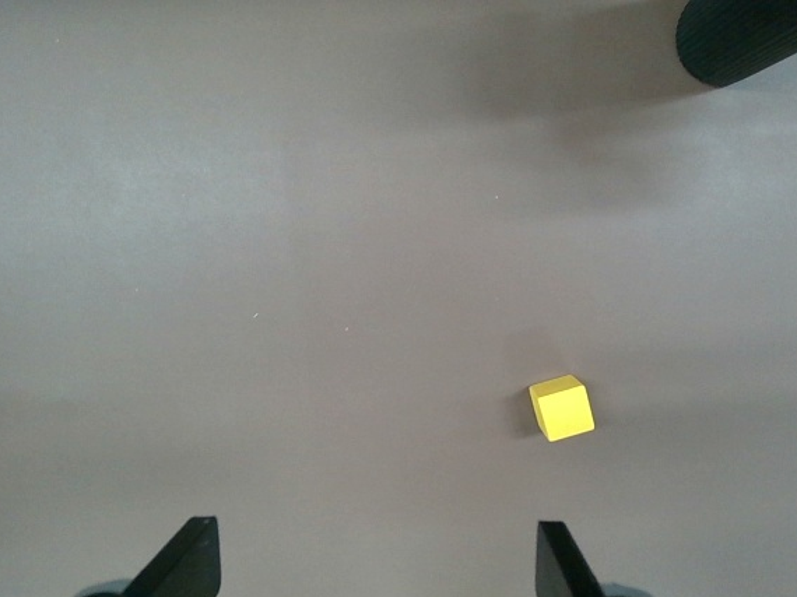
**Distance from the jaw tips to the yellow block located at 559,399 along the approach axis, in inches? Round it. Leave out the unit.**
15

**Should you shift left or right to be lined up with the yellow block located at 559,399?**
right

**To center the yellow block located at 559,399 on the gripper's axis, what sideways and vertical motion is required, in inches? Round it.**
6 to the right / 2 down

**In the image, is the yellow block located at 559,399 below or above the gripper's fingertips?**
above

